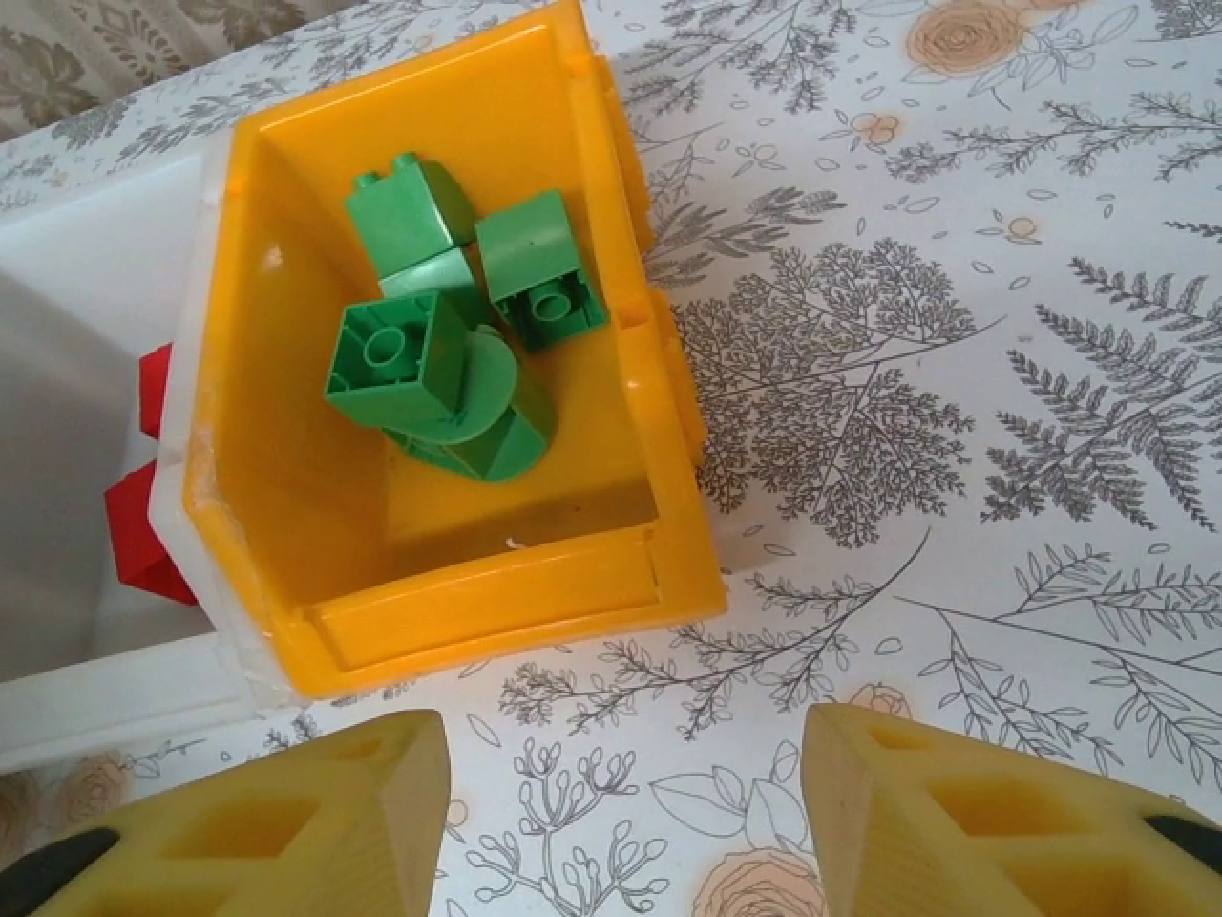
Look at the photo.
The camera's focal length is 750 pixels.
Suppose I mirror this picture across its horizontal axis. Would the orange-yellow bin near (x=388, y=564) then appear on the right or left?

left

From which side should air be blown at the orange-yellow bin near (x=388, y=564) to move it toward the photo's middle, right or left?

left

